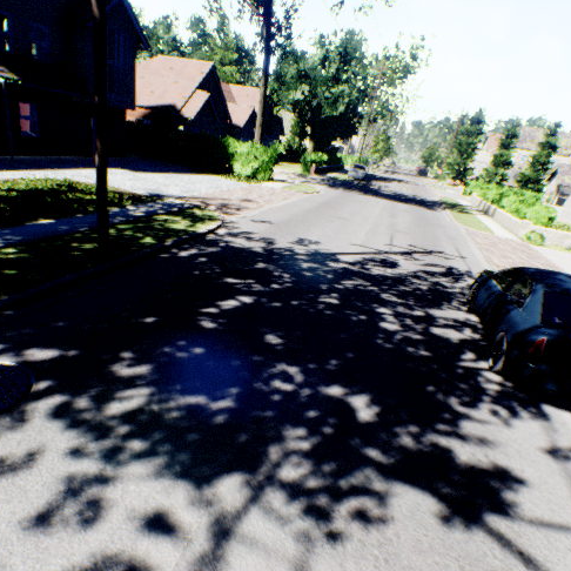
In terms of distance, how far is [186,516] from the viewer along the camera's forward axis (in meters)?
3.10

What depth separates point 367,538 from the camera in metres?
3.26

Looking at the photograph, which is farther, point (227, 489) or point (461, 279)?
point (461, 279)

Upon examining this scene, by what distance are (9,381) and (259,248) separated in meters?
7.78

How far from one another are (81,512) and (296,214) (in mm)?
15439

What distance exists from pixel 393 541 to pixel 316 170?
1550 inches

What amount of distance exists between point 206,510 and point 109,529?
2.60ft

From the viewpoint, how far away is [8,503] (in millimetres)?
2890

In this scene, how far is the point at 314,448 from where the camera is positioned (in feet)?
13.6

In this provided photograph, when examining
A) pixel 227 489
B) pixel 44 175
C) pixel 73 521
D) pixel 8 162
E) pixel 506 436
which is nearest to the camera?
pixel 73 521

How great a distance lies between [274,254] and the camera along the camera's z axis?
1095 cm

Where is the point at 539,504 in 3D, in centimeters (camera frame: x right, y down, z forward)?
(273, 236, 406)

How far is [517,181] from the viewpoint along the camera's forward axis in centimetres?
6589

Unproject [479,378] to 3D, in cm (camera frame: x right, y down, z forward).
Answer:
(323, 158, 639)

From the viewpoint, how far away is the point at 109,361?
4900mm

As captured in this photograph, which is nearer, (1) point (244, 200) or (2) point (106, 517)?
(2) point (106, 517)

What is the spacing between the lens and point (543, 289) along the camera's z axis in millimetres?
6462

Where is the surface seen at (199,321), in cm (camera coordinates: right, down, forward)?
(-150, 63, 639)

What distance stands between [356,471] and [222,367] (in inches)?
89.4

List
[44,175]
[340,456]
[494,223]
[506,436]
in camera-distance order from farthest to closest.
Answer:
1. [494,223]
2. [44,175]
3. [506,436]
4. [340,456]

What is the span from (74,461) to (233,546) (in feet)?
5.60

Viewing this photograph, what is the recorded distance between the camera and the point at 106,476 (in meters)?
3.30

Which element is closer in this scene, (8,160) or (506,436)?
(506,436)
